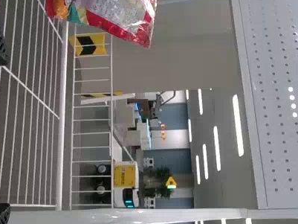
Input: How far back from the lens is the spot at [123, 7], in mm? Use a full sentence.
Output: The spot at [123, 7] has a depth from the camera of 557 mm.
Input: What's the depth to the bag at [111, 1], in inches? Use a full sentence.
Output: The bag at [111, 1] is at a depth of 21.6 in.
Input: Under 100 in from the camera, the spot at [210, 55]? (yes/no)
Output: yes
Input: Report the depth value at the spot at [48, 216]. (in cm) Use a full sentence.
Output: The spot at [48, 216] sits 24.8 cm from the camera.
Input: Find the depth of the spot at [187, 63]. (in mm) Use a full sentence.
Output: The z-distance from the camera to the spot at [187, 63] is 2055 mm.
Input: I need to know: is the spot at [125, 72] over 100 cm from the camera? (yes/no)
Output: yes
